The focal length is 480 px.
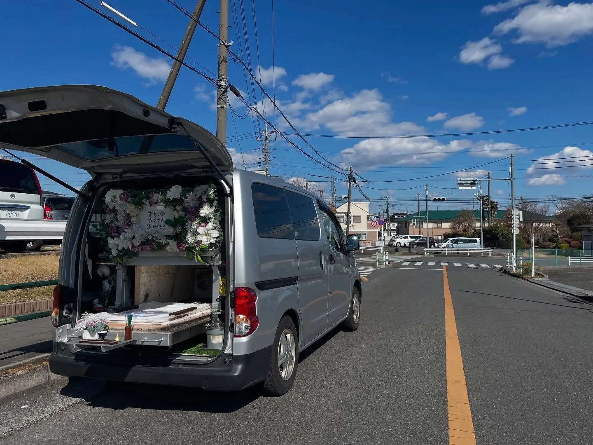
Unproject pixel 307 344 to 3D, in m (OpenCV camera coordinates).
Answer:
(0.12, 1.35, 5.31)

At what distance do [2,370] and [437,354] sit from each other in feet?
16.6

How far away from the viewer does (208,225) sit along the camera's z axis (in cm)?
433

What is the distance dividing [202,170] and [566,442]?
372 centimetres

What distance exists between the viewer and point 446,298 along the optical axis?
12.7m

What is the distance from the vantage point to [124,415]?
13.8 feet

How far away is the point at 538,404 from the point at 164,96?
8991mm

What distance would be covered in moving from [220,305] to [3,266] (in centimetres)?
710

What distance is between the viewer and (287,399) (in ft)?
15.0

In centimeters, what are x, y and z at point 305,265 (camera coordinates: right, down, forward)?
(10, 47, 521)

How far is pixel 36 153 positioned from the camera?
4598 mm

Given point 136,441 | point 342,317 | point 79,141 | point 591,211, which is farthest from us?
point 591,211

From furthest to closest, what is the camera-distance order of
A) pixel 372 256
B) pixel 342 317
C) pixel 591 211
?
pixel 591 211, pixel 372 256, pixel 342 317

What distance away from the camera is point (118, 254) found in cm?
479

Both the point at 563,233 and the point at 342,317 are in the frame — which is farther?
the point at 563,233

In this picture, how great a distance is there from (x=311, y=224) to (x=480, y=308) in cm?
682

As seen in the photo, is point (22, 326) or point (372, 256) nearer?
point (22, 326)

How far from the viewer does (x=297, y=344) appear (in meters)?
4.92

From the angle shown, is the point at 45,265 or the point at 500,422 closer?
the point at 500,422

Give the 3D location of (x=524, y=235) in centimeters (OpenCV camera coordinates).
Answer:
(3289, 187, 6894)

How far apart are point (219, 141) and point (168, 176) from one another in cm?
86

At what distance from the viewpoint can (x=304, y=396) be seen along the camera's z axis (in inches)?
183

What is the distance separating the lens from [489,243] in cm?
6150
